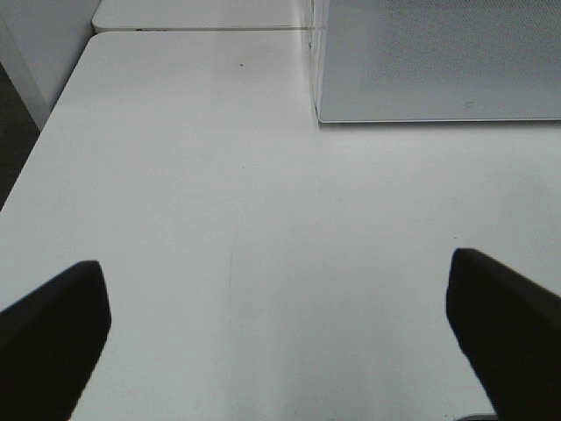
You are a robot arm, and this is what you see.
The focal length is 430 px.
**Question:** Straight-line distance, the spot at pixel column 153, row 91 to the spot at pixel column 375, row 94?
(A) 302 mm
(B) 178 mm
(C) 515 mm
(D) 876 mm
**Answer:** A

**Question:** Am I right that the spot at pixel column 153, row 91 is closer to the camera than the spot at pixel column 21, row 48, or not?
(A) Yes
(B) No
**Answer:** B

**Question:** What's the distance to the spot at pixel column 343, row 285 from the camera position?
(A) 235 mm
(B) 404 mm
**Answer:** B

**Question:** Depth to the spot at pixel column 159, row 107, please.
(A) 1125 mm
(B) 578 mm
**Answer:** B

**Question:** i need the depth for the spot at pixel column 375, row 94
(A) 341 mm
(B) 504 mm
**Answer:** B

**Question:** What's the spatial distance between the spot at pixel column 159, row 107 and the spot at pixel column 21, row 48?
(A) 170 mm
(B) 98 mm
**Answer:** A

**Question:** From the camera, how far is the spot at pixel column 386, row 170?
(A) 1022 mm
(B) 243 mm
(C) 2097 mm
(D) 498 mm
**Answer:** D

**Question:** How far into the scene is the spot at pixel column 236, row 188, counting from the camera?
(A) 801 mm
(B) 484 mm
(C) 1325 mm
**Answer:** B

